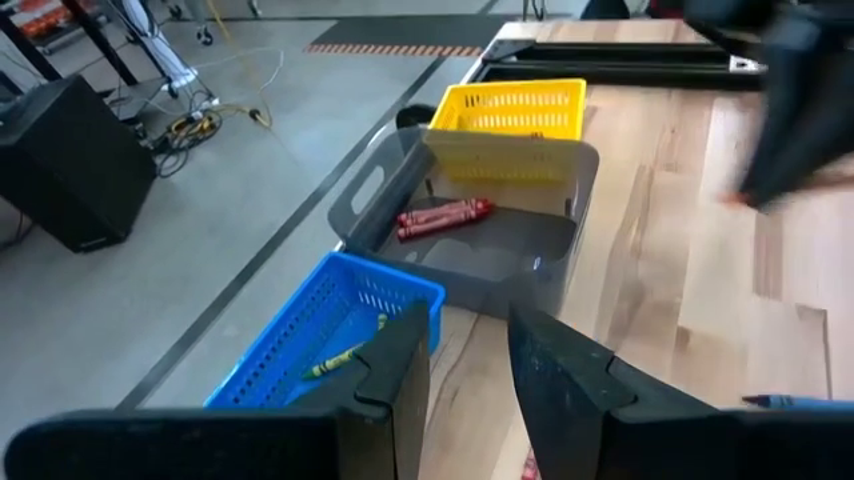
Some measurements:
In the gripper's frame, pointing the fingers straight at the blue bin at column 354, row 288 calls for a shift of 0.077 meters left and 0.107 meters down.
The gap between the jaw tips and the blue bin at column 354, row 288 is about 0.273 meters.
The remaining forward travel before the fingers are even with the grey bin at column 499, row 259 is 0.264 meters.
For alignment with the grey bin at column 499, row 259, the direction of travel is right.
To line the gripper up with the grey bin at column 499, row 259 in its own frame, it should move 0.051 meters right and 0.090 meters down.
